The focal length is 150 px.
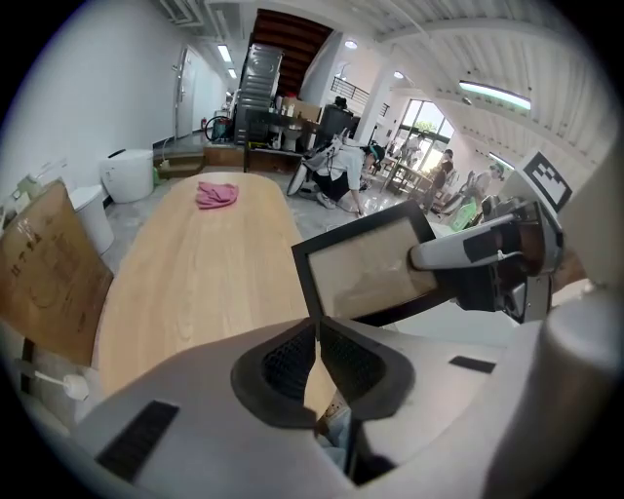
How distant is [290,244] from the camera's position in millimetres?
401

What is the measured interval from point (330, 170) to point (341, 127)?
5.514 ft

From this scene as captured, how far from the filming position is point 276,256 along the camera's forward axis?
35.5 centimetres

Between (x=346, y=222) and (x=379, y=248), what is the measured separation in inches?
55.73

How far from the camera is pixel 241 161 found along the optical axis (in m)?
1.941

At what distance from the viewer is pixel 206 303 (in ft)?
0.739

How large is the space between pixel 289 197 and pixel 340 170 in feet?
2.073

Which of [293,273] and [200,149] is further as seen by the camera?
[200,149]

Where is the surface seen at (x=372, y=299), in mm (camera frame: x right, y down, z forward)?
(59, 55, 139)

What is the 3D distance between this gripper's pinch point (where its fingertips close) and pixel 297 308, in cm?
18.4

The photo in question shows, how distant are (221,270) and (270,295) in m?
0.122

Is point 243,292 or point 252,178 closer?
point 243,292

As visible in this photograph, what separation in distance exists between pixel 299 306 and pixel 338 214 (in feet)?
4.678

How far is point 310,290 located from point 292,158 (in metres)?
2.539

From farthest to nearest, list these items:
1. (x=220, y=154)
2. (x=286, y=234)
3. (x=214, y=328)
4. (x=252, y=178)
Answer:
(x=220, y=154)
(x=252, y=178)
(x=286, y=234)
(x=214, y=328)

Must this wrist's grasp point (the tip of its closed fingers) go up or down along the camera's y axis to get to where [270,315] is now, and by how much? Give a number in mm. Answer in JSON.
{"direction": "down", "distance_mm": 75}

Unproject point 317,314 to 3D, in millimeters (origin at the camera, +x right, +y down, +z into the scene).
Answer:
(3, 78, 157)

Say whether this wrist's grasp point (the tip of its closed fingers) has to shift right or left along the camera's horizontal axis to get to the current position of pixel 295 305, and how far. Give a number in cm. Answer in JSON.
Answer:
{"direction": "left", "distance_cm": 4.6}

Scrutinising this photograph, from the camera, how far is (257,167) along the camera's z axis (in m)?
2.018

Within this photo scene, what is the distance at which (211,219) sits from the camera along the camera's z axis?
385 mm

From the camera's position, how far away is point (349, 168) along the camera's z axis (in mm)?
1312

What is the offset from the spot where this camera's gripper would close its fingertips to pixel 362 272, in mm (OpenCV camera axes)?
(40, -26, 33)

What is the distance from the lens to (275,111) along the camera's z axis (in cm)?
157.0

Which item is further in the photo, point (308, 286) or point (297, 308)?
point (297, 308)

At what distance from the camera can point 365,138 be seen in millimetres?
2269

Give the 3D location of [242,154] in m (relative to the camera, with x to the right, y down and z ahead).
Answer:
(-1.094, -1.380, 1.874)

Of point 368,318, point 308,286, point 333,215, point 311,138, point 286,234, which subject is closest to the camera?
point 368,318
